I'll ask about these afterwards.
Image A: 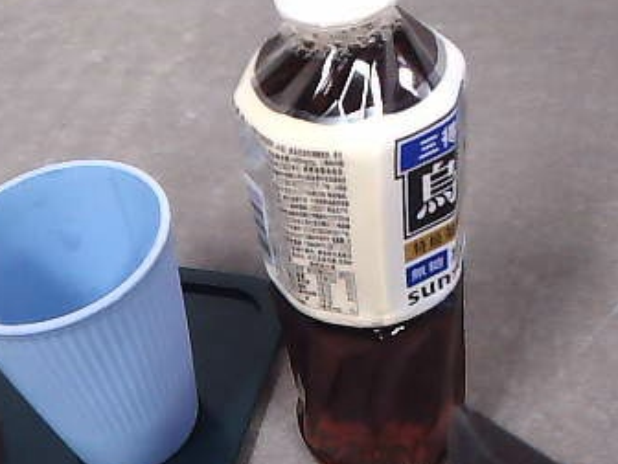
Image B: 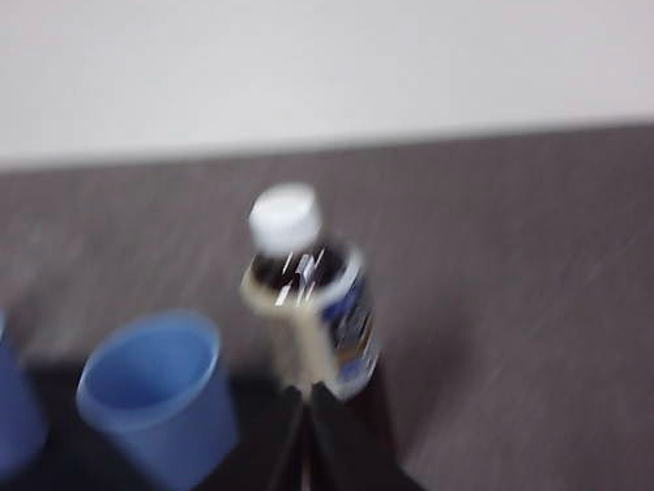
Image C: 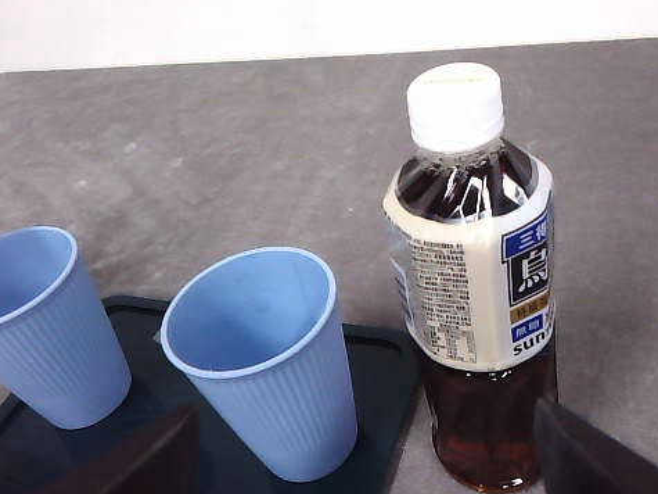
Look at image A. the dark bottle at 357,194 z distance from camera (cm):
21.1
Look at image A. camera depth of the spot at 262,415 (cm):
34.4
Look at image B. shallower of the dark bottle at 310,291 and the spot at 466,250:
dark bottle at 310,291
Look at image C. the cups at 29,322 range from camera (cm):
32.5
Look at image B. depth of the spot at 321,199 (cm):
66.3
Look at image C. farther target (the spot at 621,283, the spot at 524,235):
spot at 621,283
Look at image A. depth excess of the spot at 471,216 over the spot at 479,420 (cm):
29.4
